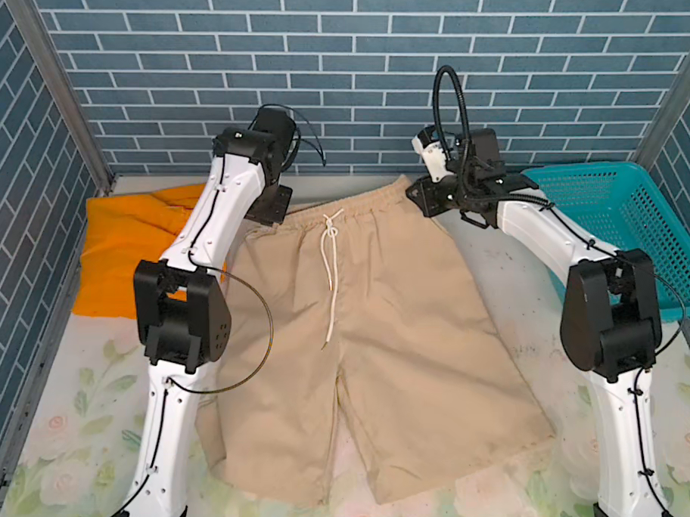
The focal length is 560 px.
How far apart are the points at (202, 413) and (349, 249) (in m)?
0.379
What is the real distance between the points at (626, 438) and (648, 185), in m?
0.630
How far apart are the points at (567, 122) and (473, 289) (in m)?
0.443
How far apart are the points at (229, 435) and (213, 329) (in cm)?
27.3
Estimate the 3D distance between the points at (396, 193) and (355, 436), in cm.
43.4
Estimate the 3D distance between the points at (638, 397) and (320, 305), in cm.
52.5
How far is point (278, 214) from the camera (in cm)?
91.7
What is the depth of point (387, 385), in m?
0.908
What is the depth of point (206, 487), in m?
0.830
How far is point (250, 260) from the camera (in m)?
1.061
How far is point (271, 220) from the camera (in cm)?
91.1
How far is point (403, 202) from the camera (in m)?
1.048
